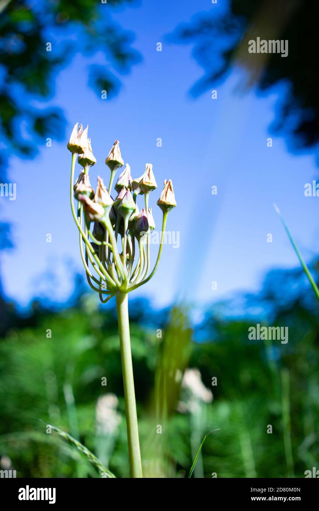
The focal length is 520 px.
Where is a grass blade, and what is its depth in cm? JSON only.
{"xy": [83, 451], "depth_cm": 33.5}
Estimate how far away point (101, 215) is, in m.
0.32
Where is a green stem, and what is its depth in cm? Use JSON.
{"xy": [129, 385], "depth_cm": 32.6}
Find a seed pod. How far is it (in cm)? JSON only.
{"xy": [114, 157], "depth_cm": 38.5}
